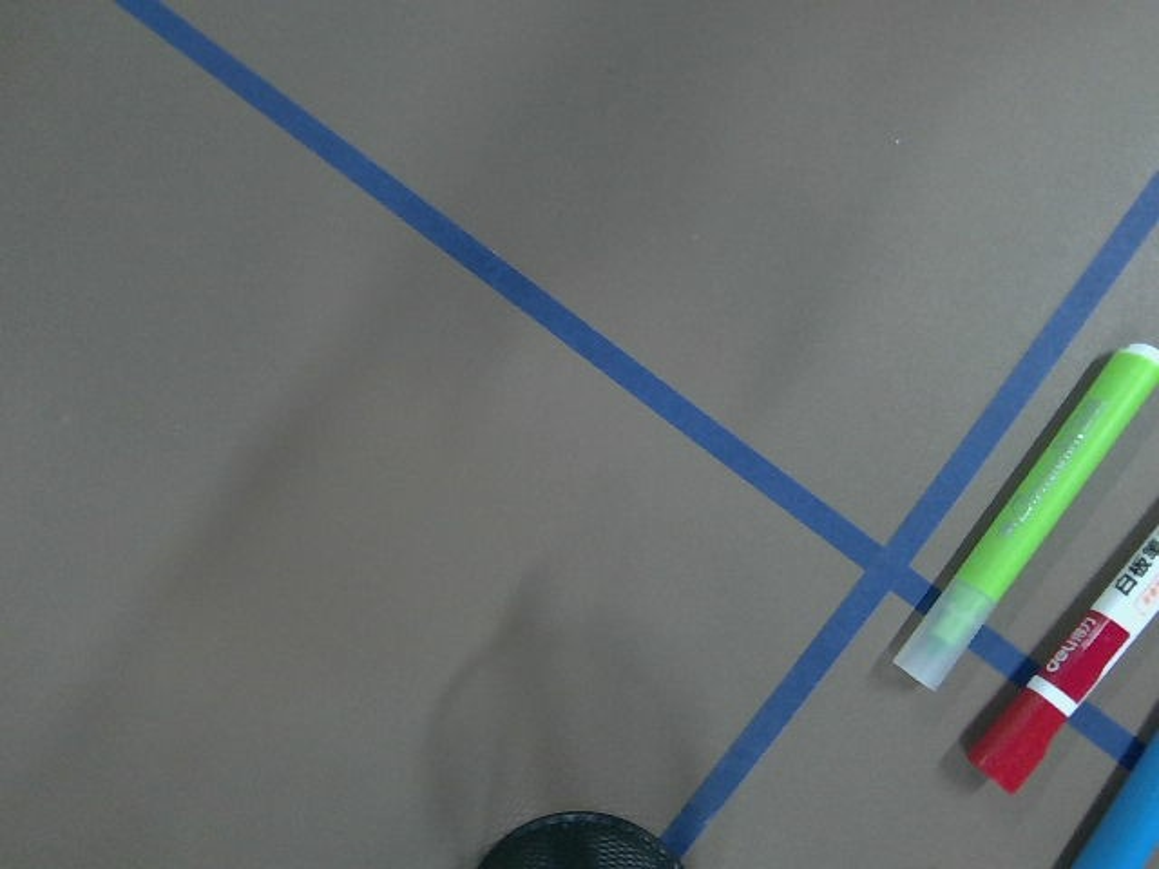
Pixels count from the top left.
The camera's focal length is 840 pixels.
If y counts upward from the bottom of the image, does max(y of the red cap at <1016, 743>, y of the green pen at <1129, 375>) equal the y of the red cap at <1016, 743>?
No
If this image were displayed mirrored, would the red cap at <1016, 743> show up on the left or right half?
Left
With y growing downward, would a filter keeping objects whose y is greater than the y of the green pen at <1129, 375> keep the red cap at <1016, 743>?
Yes
